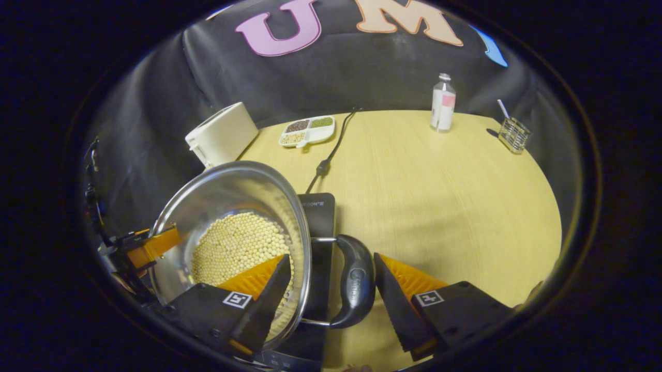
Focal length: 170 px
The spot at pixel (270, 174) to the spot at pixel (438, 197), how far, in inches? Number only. 10.4
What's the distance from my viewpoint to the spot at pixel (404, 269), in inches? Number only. 4.3
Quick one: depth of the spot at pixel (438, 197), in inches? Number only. 9.7
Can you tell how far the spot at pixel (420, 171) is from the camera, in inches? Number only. 11.4
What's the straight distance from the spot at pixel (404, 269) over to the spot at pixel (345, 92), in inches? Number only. 22.6
